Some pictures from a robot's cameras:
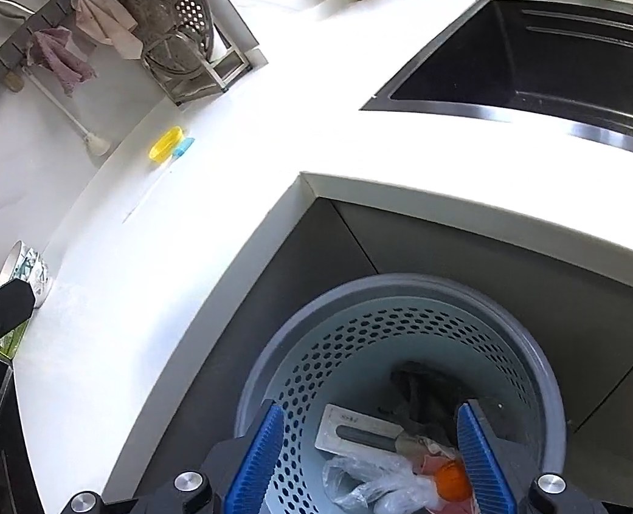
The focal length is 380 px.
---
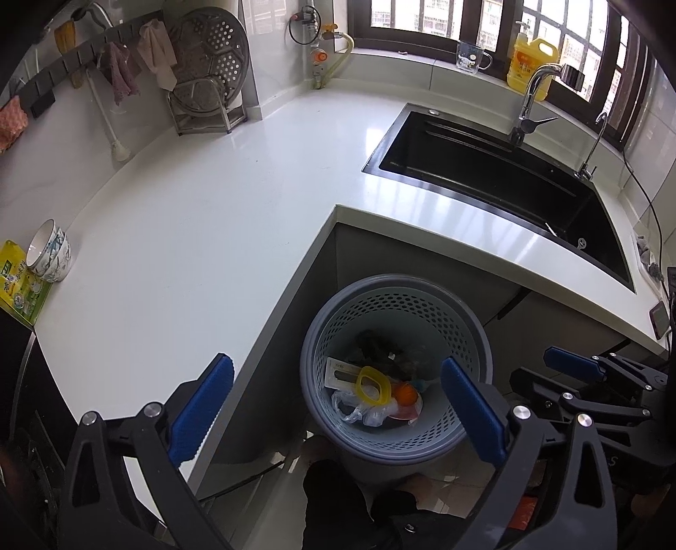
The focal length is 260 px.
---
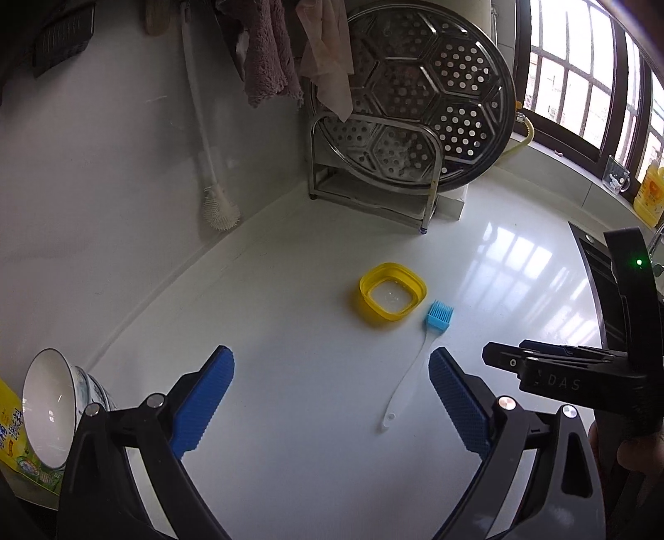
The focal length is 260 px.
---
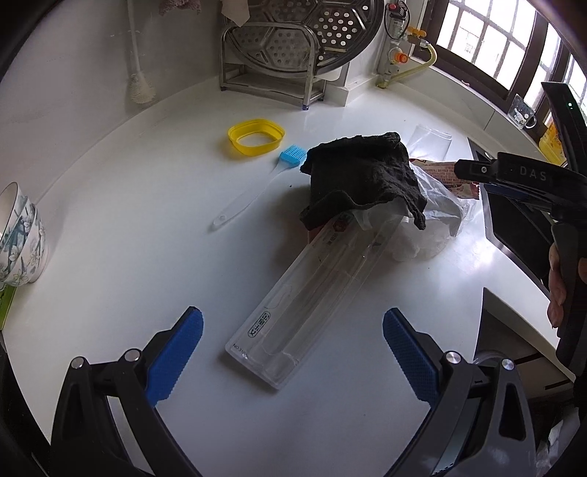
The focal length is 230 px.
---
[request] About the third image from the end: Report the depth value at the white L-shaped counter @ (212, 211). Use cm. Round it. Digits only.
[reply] 37
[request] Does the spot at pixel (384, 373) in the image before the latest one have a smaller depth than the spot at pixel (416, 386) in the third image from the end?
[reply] Yes
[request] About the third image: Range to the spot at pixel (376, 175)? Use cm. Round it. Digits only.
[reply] 37
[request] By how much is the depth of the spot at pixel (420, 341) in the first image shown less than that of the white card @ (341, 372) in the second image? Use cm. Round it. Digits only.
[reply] 7
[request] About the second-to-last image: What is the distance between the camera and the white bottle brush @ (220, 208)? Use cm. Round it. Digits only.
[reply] 29
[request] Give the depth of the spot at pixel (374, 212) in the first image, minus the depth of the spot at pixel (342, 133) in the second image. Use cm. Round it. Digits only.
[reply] -12
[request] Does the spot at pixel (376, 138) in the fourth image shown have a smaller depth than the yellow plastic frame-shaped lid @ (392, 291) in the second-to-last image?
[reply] Yes
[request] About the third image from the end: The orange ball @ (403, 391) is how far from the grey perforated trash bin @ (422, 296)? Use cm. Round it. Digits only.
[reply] 18
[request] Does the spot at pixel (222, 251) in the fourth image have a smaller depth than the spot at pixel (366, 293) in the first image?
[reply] Yes
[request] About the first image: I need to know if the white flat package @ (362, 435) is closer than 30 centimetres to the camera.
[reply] No
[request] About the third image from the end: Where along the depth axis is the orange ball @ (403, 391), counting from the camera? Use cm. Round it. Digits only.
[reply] 44
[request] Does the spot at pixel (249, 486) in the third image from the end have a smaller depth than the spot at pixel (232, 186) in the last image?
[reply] No
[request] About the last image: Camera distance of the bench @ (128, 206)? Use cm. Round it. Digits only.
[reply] 22
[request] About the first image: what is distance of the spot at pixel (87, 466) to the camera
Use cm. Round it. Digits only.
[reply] 28
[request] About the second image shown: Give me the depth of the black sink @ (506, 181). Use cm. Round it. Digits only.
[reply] 61
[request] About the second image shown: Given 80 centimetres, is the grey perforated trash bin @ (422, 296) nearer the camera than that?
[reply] Yes
